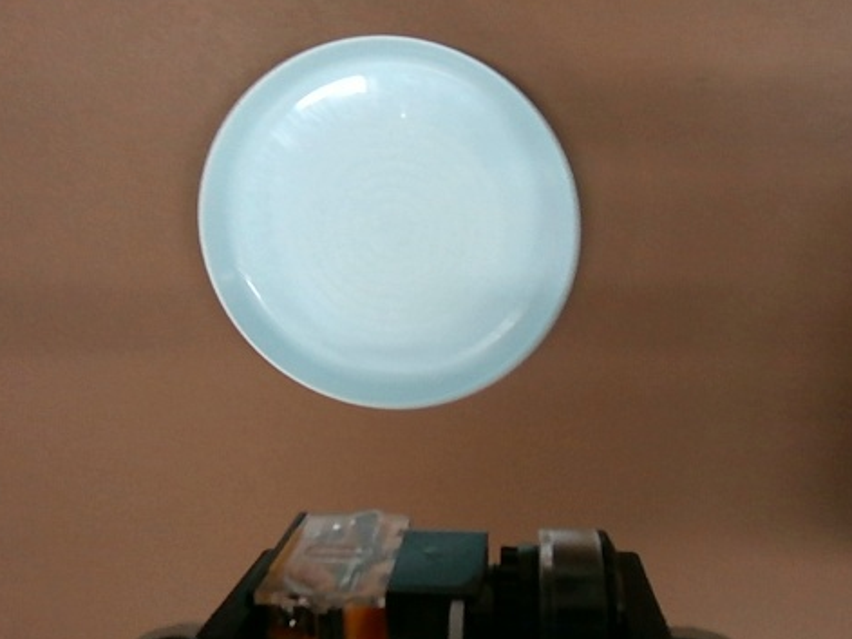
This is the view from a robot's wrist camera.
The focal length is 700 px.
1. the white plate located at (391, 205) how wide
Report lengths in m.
about 0.185m
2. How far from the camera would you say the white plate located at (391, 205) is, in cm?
about 35.7cm
